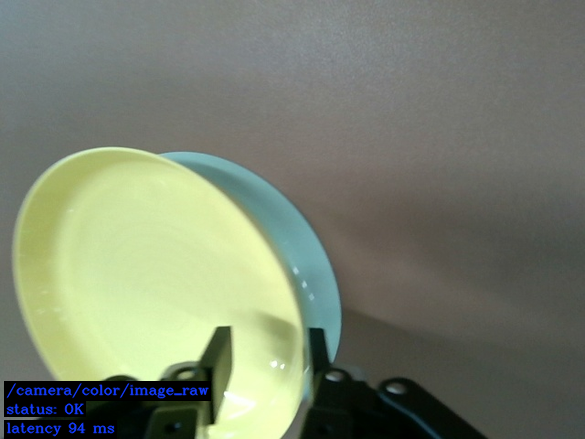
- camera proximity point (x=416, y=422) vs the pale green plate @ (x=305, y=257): point (x=416, y=422)
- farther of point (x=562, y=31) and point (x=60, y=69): point (x=60, y=69)
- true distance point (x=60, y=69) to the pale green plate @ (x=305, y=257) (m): 0.180
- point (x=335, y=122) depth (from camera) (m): 0.163
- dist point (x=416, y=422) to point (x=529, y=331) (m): 0.100
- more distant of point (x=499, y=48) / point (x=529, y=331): point (x=529, y=331)
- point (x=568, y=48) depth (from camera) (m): 0.129
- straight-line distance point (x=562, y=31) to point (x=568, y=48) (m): 0.006
